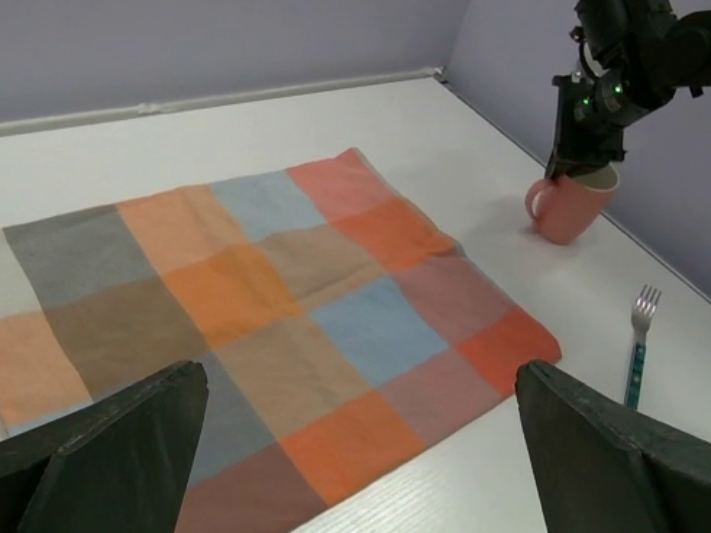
Input: What is the depth value of the surface at [283, 388]?
Output: Approx. 19.1 in.
Input: Give me the depth of the surface at [501, 307].
Output: Approx. 24.3 in.
Input: Need depth of the surface at [555, 293] from the camera.
Output: Approx. 26.0 in.
Input: For this image, determine the depth of the surface at [251, 349].
Output: Approx. 19.8 in.
Input: camera to the surface at [623, 264] distance pls
Output: Approx. 29.0 in.
Input: Estimate the camera's range to the surface at [138, 352].
Output: Approx. 18.7 in.
Input: Estimate the camera's range to the surface at [368, 348].
Output: Approx. 21.1 in.
